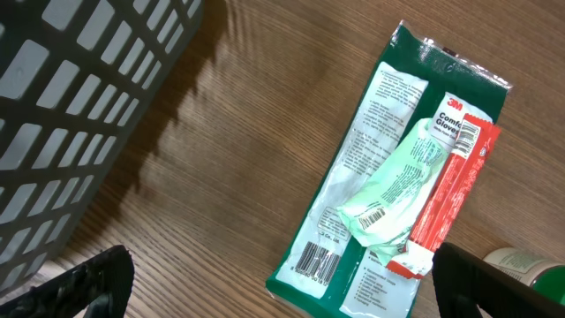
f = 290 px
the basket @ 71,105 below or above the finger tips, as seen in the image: Above
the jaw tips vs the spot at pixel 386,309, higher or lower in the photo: Higher
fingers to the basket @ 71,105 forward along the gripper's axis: 10.4 cm
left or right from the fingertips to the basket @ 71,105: Left
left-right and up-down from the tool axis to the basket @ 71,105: Left: 13.2 cm and up: 2.4 cm
